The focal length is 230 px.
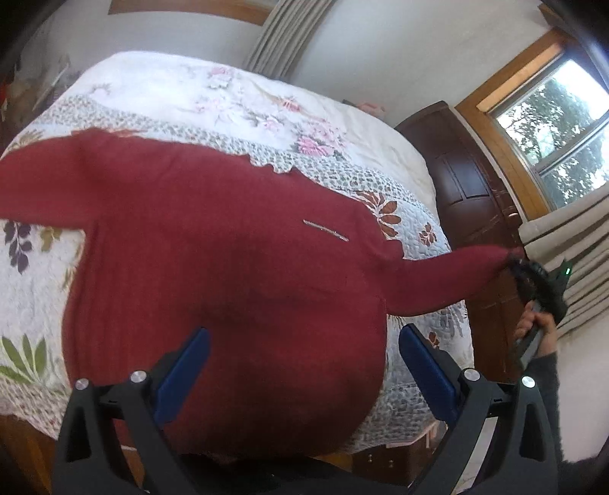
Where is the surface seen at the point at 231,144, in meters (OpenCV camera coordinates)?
(-0.164, -0.262, 0.466)

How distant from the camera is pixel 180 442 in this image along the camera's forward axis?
8.19 inches

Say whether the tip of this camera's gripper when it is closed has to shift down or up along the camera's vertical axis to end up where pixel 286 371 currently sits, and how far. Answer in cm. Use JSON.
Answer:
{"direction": "down", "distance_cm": 10.4}

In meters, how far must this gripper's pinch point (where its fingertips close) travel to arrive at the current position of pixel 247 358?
0.154

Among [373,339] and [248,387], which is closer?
[248,387]

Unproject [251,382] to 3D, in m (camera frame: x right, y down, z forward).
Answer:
(-0.061, 0.143, 0.242)

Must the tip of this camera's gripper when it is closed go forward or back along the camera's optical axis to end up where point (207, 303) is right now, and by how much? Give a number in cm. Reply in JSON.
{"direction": "forward", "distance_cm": 11.6}

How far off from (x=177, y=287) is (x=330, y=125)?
3.356 ft

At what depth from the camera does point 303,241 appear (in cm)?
34.3

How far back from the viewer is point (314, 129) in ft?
2.963

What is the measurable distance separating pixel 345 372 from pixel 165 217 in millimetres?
329

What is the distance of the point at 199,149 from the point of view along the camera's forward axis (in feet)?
1.093

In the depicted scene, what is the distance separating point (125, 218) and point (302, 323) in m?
0.272

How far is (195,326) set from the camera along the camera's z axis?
0.760 feet

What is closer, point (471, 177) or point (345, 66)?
point (471, 177)

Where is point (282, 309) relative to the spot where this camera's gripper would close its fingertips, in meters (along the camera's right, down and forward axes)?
(-0.027, 0.027, 0.156)

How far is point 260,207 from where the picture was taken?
13.11 inches

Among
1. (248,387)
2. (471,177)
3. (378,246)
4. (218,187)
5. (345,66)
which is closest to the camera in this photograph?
(248,387)

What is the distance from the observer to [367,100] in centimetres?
172.9

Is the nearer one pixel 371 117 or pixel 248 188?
pixel 248 188

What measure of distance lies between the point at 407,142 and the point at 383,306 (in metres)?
1.137

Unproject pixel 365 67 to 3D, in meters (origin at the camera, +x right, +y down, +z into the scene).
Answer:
(0.514, -1.617, 1.418)

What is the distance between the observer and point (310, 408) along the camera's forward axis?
0.276 meters

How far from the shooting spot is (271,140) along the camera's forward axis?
0.776 m

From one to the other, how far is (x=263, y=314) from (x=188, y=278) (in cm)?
9.9

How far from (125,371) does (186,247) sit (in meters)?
0.170

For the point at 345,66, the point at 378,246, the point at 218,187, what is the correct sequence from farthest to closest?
1. the point at 345,66
2. the point at 378,246
3. the point at 218,187
